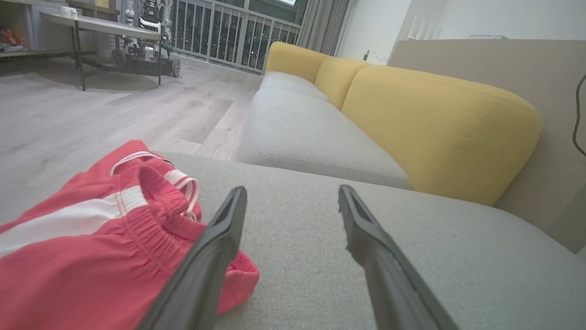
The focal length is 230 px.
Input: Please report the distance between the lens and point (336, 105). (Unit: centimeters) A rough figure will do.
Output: 189 centimeters or so.
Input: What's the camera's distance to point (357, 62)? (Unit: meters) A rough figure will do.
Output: Depth: 1.85 meters.
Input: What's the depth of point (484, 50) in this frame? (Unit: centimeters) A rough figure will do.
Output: I'd say 103 centimeters.
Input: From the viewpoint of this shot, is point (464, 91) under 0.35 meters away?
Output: No
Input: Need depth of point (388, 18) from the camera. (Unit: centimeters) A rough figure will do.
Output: Somewhere near 204 centimeters.
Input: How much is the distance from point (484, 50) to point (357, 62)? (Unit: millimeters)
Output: It comes to 945 millimeters.
